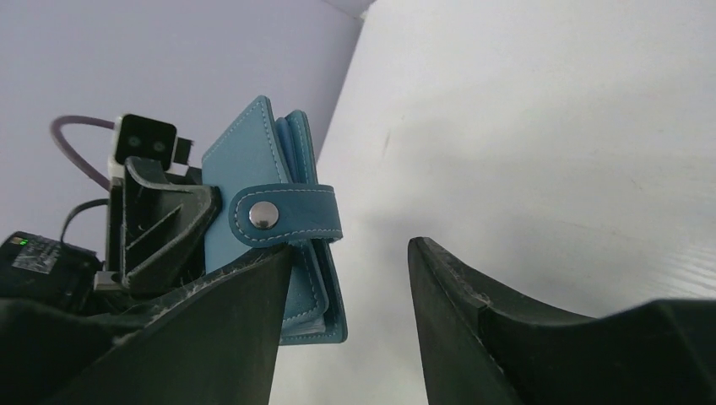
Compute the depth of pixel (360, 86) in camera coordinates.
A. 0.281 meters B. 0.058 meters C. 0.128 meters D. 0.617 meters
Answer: D
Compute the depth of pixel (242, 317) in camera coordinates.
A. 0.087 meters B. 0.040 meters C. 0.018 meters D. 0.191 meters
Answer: A
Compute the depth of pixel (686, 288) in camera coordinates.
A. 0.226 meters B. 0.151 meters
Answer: B
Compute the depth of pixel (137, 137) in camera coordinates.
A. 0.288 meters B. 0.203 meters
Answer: A
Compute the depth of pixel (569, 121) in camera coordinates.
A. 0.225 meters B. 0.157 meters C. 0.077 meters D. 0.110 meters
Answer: A
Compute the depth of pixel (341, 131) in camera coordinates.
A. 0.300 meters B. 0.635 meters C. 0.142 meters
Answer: B
